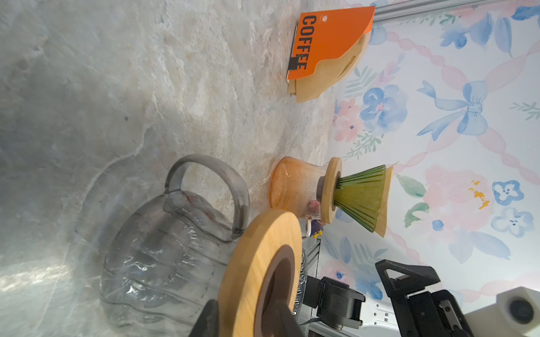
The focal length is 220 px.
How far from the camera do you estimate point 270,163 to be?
0.37 meters

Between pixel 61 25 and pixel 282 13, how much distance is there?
30.8 centimetres

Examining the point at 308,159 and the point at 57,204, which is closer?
the point at 57,204

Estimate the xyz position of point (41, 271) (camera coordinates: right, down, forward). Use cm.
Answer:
(-12.7, 5.3, 10.7)

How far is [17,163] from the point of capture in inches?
3.84

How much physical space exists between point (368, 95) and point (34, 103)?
86.6cm

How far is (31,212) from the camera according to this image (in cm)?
10.3

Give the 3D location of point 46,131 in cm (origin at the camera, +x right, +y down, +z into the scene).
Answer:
(-11.9, -1.9, 10.7)

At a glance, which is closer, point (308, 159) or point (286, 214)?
point (286, 214)

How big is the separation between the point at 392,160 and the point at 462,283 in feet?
1.23

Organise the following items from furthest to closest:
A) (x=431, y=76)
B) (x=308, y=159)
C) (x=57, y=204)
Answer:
(x=431, y=76) > (x=308, y=159) > (x=57, y=204)

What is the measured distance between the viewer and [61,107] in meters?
0.11

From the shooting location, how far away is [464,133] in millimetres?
702

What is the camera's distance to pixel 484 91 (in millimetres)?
696

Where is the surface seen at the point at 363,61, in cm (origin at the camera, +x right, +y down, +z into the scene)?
(31.7, -34.4, 83.0)

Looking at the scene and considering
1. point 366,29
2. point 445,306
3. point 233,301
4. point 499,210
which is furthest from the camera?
point 499,210

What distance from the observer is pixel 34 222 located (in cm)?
10.4

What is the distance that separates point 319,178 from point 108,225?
273 mm

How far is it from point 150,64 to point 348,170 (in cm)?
75.4

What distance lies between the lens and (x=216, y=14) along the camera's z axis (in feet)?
0.72

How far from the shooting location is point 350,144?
32.39 inches

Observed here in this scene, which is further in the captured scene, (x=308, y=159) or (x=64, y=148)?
(x=308, y=159)

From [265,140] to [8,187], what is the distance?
278 mm
